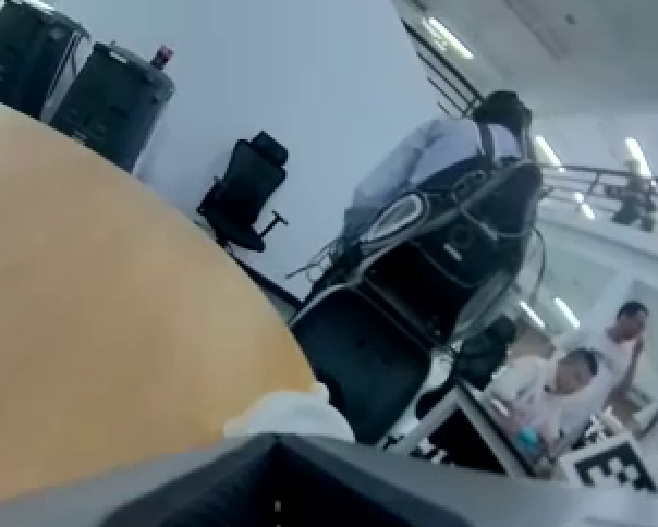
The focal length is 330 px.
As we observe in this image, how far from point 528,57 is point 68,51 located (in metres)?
5.696

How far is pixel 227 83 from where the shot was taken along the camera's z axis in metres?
2.013

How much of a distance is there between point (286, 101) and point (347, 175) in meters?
0.695

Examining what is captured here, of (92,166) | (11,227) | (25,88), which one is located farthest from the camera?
(25,88)

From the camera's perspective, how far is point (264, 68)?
2.049m

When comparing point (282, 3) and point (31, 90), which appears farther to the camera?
point (282, 3)

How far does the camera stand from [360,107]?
7.610 ft

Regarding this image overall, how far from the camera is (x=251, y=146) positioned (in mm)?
2110

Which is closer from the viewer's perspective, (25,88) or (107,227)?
(107,227)

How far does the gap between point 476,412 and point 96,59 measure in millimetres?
2412

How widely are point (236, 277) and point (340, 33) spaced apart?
2.298 metres

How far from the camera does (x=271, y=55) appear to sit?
203.0 centimetres

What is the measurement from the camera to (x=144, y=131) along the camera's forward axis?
1677 millimetres

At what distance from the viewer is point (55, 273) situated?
0.704 ft

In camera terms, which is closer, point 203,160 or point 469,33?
point 203,160

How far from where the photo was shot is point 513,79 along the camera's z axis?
481.0cm

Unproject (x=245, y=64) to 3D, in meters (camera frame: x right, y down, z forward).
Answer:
(-0.516, -1.367, 2.003)

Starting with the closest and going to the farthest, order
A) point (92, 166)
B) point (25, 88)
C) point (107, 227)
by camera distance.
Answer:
point (107, 227)
point (92, 166)
point (25, 88)

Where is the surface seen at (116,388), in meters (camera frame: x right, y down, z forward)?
(-0.139, 0.085, 0.181)

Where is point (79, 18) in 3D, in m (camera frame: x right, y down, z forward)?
(-1.605, -1.749, 1.548)

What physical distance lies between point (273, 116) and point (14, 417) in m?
2.353

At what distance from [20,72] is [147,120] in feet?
2.711

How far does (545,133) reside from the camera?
15.500ft
